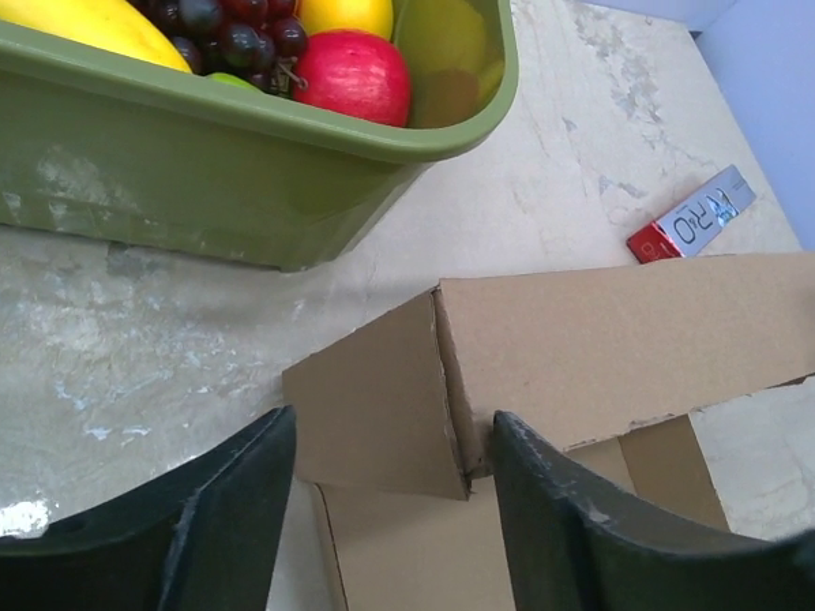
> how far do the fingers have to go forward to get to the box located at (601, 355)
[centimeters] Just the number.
3.5
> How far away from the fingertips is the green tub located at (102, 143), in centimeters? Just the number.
15.3
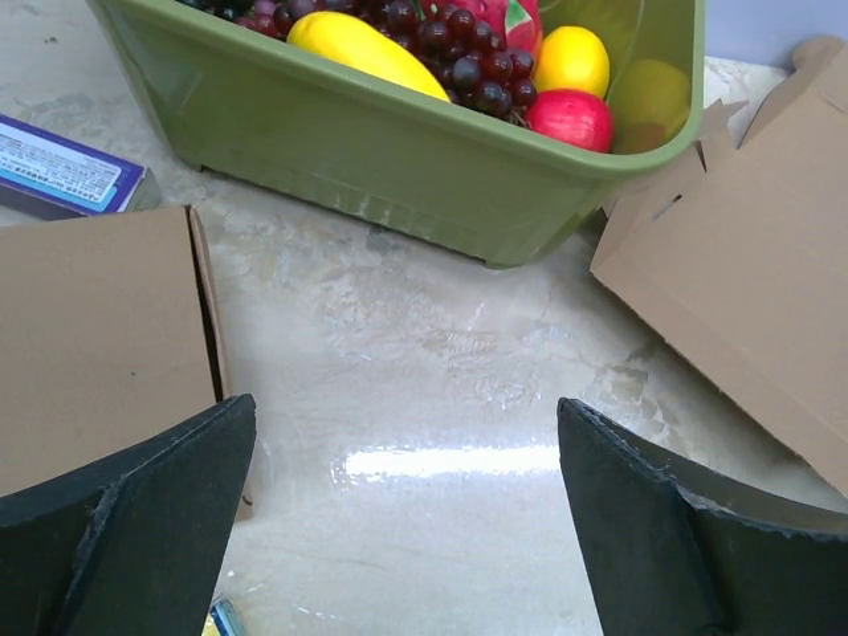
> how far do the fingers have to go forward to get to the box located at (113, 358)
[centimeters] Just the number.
9.1
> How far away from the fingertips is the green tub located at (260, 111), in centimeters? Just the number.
23.3
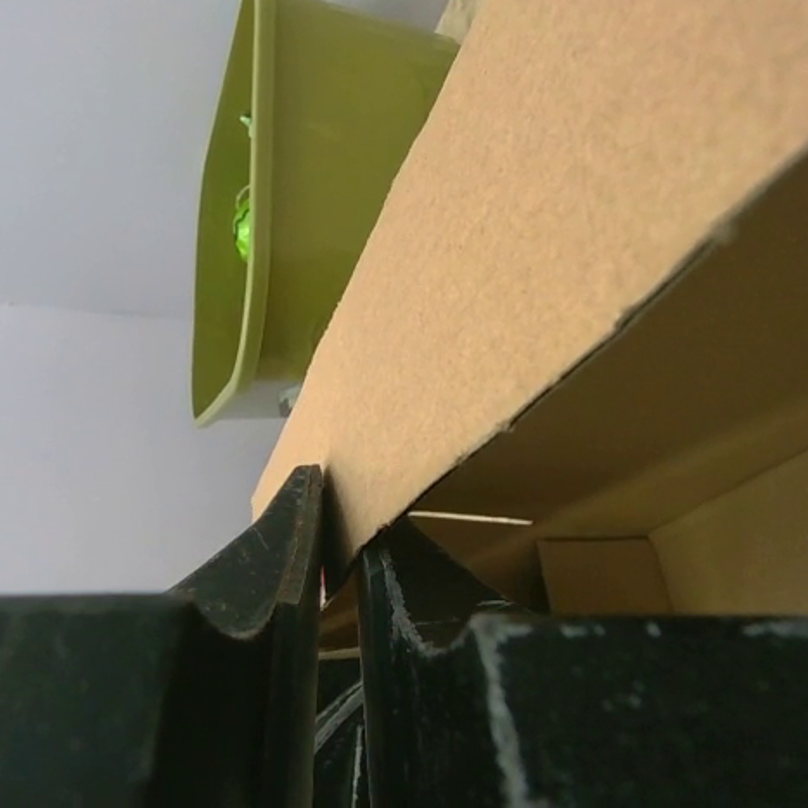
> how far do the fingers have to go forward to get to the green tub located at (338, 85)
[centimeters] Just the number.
31.6
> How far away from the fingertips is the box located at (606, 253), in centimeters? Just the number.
8.8
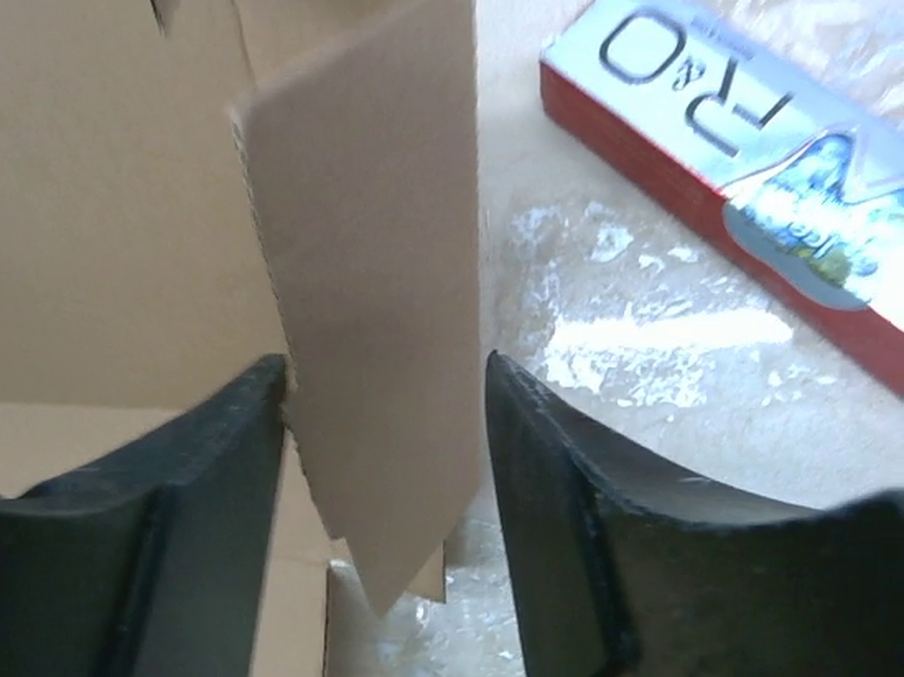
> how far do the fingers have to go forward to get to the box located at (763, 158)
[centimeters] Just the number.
7.8
